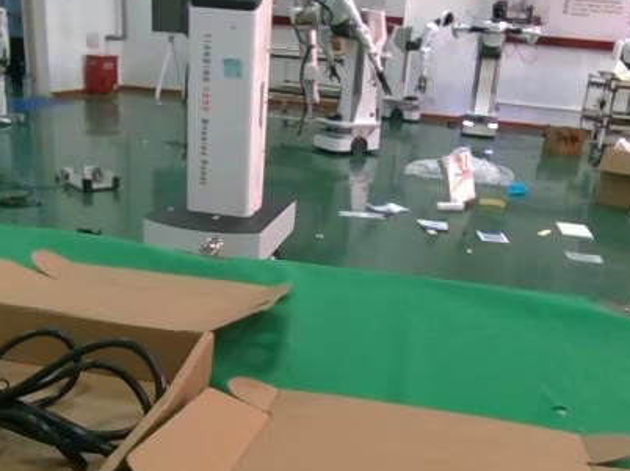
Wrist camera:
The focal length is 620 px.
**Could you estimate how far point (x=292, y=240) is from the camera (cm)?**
I'd estimate 324.5 centimeters.

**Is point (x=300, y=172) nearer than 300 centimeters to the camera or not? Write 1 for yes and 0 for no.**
0

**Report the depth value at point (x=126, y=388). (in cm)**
49.7 centimeters.

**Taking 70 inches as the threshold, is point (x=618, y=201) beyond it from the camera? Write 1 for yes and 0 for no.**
1

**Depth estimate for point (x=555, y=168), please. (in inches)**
It's 217.5 inches away.

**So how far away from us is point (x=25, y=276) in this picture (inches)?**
I'd estimate 25.7 inches.

